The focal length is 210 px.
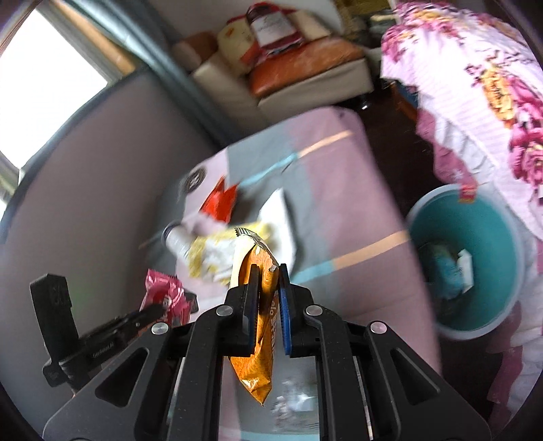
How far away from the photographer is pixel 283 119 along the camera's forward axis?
1.05 meters

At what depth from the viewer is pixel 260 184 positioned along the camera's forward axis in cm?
36.4

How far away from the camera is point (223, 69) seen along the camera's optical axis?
0.87 metres

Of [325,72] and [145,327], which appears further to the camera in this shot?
[325,72]

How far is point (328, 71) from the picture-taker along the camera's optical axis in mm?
817

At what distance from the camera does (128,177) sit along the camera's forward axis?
2.007ft

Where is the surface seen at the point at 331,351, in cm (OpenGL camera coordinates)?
(2.0, -4.3, -5.5)

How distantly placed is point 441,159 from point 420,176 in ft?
1.12

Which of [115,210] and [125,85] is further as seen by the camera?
[125,85]

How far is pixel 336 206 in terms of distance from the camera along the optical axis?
268 millimetres

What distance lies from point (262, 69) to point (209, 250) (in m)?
1.17

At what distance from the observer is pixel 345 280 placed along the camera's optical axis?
0.22m

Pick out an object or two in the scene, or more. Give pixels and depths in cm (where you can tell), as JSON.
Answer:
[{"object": "orange bag", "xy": [264, 270], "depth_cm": 11.4}, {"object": "overexposed window", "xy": [44, 84]}, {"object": "teal basin", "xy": [475, 264]}, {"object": "bin", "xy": [482, 217]}]

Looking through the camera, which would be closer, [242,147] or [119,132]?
[242,147]

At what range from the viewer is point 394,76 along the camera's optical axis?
0.47 m

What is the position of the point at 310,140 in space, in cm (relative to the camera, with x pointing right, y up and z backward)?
(7.8, 14.4, -36.0)

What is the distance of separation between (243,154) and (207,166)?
0.382 ft

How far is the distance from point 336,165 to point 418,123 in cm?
48.4
